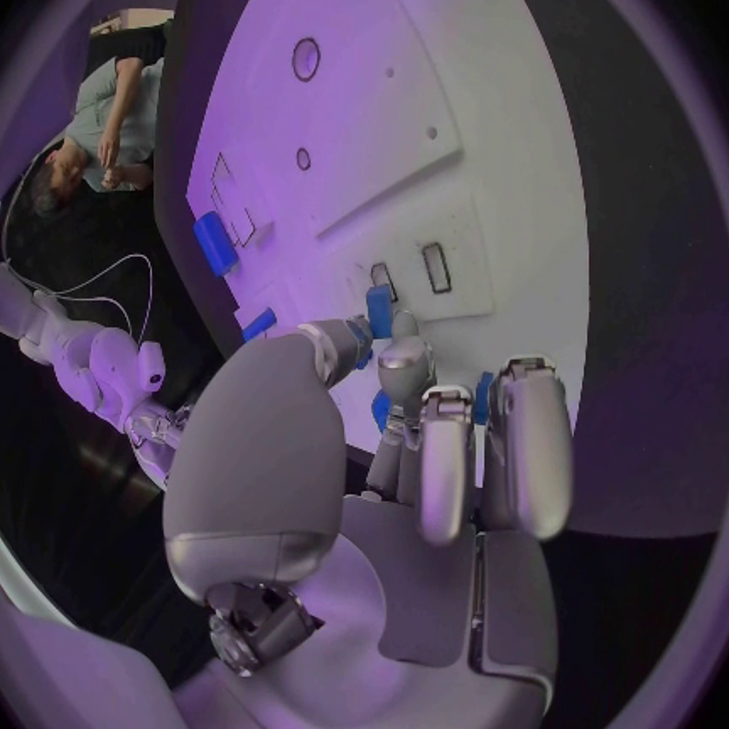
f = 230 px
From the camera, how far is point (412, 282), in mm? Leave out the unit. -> 134
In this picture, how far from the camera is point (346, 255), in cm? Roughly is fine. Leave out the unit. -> 15
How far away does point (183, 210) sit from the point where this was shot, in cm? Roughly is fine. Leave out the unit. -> 26
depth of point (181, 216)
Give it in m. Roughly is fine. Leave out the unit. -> 0.28
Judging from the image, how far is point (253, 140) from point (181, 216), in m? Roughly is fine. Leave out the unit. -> 0.27
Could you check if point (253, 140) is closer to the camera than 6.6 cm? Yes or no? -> no
